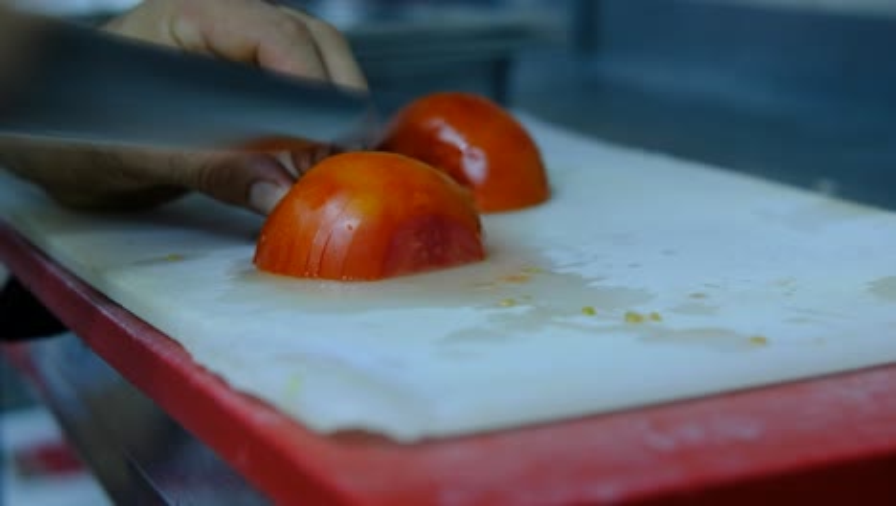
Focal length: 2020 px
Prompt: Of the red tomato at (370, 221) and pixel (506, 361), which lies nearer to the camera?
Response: pixel (506, 361)

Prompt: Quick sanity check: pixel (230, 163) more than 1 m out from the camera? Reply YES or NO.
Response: NO

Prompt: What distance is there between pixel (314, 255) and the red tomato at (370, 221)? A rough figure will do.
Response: 0.02 m

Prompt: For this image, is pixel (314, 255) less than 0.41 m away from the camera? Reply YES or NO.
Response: NO

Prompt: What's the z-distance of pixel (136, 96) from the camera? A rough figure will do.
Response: 0.60 m

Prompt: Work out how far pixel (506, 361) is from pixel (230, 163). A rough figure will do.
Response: 0.19 m

